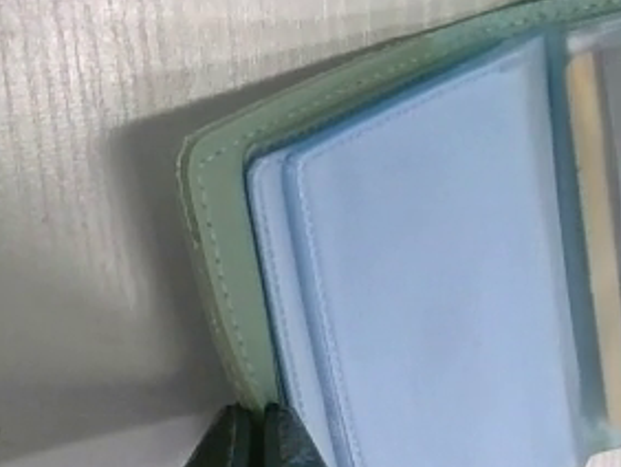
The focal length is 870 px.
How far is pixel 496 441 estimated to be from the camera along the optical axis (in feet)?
0.536

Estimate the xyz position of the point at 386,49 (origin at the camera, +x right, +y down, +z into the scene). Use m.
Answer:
(0.012, -0.030, 0.148)

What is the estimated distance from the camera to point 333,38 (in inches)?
6.00

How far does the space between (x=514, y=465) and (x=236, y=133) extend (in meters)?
0.087

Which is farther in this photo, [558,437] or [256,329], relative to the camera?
[558,437]

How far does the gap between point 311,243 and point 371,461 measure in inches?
1.69

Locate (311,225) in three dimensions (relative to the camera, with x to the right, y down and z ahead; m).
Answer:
(0.000, -0.001, 0.135)

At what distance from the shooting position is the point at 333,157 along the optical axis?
0.442 feet

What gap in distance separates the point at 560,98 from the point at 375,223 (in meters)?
0.042

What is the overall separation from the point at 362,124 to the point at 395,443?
0.057 m

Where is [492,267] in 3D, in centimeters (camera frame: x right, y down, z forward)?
(3.2, 0.6, 15.4)

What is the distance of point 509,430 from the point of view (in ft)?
0.540

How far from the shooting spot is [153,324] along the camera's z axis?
14.5cm

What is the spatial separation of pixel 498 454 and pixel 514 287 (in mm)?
34

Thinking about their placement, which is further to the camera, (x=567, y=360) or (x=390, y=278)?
(x=567, y=360)

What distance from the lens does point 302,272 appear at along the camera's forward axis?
0.137 meters

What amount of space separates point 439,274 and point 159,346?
5.0 cm

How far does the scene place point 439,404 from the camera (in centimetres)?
15.4

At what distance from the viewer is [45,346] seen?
0.136 m

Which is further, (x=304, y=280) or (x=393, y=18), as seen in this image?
(x=393, y=18)

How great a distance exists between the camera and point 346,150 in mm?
135
